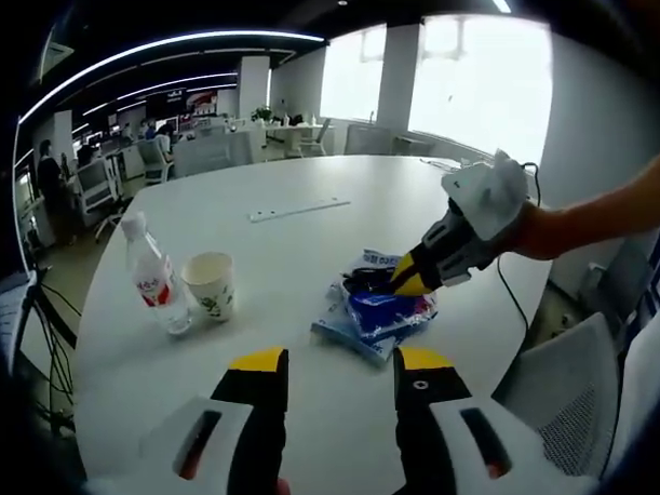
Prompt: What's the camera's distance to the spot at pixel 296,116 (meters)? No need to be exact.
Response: Looks like 3.47m.

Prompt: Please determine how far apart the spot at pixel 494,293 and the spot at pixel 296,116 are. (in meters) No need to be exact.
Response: 4.02m or so.

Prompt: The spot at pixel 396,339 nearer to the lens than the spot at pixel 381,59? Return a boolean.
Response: true

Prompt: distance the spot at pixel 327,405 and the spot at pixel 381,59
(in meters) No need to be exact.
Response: Just about 4.03m.

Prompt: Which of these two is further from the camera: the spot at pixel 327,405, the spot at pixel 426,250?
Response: The spot at pixel 426,250 is further away.

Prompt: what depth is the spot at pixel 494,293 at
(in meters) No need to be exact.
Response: Roughly 0.36m from the viewpoint.

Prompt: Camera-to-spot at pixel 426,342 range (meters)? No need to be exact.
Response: Approximately 0.28m.

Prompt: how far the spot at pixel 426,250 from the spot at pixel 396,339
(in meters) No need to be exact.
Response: Best guess: 0.13m.

